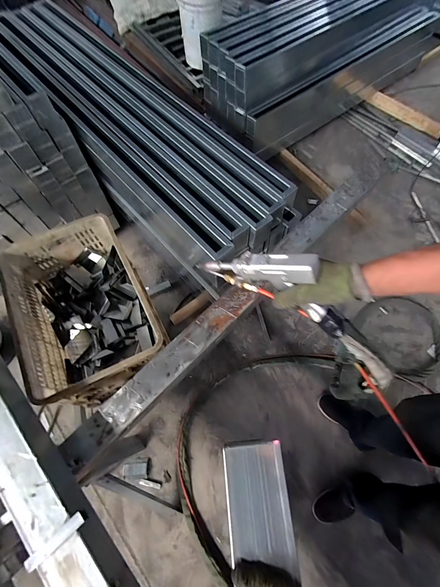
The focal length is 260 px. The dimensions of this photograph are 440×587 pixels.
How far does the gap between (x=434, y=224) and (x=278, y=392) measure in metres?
1.420

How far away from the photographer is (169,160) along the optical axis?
0.982 meters

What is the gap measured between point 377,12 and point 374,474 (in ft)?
8.723

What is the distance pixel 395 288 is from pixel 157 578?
4.284 ft

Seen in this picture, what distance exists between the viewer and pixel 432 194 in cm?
175.8

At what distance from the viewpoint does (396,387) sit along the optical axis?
3.745 feet

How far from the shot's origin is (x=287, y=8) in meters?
1.557

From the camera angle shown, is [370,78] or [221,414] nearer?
[221,414]

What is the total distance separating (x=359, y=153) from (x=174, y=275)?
166.9cm

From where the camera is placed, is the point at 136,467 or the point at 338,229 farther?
the point at 338,229

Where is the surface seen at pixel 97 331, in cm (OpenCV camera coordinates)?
(-41.4, 13.7, 89.5)

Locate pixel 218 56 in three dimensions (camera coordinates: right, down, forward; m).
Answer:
(-0.002, -1.191, 1.448)

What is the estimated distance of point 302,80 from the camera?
5.685 feet

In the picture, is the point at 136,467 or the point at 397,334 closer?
the point at 136,467

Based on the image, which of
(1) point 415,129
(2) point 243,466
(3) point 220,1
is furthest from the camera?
(1) point 415,129

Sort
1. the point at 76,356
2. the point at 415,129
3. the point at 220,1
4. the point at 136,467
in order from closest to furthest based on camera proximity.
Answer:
the point at 76,356
the point at 136,467
the point at 220,1
the point at 415,129

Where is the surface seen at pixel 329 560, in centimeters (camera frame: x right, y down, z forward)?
(42.0, 103.1, 89.4)

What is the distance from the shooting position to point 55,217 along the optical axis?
51.05 inches

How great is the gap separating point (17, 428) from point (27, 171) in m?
0.989

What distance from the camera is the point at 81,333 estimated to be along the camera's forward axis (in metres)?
0.911

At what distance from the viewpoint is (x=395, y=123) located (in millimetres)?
2026

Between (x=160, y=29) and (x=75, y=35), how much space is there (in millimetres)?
1171

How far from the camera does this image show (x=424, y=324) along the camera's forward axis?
1.309m
